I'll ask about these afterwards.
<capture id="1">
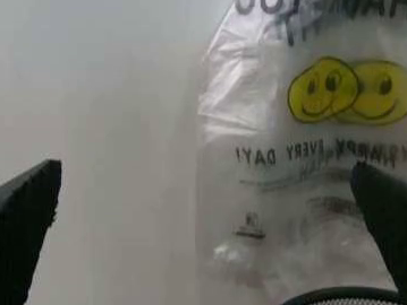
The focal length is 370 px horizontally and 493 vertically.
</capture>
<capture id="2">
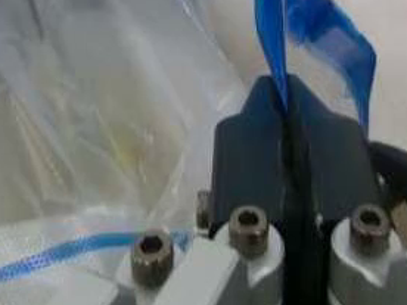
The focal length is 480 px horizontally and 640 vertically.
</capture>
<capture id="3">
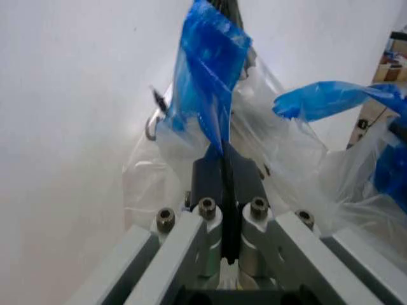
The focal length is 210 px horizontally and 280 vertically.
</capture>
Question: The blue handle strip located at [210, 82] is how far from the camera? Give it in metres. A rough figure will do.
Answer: 0.14 metres

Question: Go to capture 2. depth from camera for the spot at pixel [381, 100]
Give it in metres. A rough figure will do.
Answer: 0.60 metres

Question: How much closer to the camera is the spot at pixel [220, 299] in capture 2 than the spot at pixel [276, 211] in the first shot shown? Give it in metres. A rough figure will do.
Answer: 0.38 metres

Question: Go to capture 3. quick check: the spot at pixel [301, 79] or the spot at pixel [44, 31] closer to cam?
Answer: the spot at pixel [44, 31]

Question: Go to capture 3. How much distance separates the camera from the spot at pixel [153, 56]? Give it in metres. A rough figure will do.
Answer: 0.32 metres

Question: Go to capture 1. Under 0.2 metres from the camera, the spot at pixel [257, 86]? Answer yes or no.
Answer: no

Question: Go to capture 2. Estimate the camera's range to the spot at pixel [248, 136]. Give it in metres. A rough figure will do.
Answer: 0.12 metres

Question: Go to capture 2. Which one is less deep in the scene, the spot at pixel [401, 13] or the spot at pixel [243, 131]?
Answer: the spot at pixel [243, 131]

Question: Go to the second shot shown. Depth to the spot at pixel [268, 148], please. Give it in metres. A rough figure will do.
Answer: 0.11 metres

